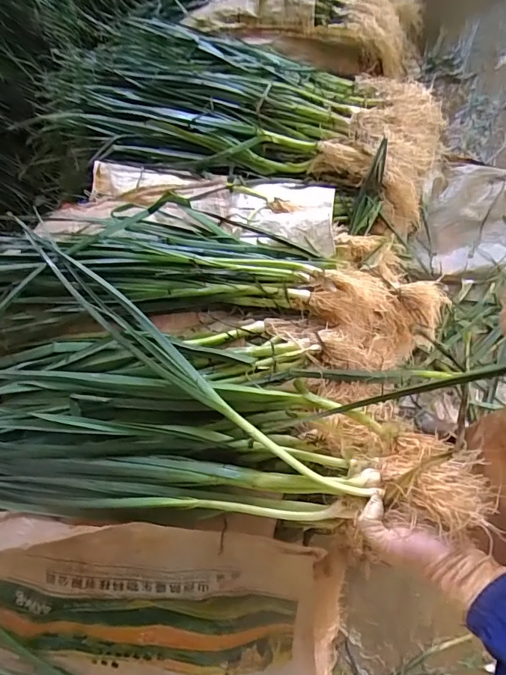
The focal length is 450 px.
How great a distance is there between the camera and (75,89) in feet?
3.341

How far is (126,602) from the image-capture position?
0.642 meters

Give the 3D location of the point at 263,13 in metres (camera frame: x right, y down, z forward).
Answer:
(0.026, -0.783, 1.096)

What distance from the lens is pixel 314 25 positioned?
1098 mm

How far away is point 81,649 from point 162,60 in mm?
1115

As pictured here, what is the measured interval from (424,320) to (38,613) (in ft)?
2.341

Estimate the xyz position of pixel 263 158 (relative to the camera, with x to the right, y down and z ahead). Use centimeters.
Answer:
(2.2, -35.9, 90.9)

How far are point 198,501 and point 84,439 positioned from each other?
0.663 ft

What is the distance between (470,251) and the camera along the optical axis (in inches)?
53.29

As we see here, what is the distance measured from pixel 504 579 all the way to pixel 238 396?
324 millimetres

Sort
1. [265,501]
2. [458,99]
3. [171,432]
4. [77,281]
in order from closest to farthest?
1. [265,501]
2. [171,432]
3. [77,281]
4. [458,99]

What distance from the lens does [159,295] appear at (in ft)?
2.152

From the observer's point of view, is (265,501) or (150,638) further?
(150,638)

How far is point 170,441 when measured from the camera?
0.607 metres

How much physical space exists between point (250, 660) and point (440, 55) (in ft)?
5.347

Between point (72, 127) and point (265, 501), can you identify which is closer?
point (265, 501)

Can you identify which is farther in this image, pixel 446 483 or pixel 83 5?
pixel 83 5

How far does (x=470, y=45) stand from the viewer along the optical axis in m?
1.431

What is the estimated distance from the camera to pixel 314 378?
0.604 m

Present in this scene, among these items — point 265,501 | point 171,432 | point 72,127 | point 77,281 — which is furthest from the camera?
point 72,127

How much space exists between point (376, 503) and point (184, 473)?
235 mm

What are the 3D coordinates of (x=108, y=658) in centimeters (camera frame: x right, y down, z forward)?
(-21.4, 47.7, 67.4)

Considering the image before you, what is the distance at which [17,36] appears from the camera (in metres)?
1.171
